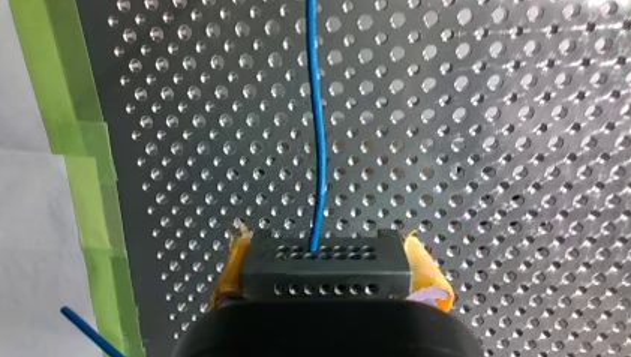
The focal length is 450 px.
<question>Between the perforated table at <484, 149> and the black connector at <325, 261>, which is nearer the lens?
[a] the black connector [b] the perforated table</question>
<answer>a</answer>
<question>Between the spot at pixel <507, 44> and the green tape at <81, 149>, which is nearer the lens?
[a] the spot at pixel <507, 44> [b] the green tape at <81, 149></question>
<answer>a</answer>
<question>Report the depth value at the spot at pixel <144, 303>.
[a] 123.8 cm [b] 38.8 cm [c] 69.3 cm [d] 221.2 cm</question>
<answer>b</answer>
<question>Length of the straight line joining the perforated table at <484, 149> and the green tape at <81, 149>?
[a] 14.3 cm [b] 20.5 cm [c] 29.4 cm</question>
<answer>c</answer>
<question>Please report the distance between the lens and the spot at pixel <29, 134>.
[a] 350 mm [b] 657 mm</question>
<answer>a</answer>
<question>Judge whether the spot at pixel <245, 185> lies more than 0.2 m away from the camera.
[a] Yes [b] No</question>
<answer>a</answer>
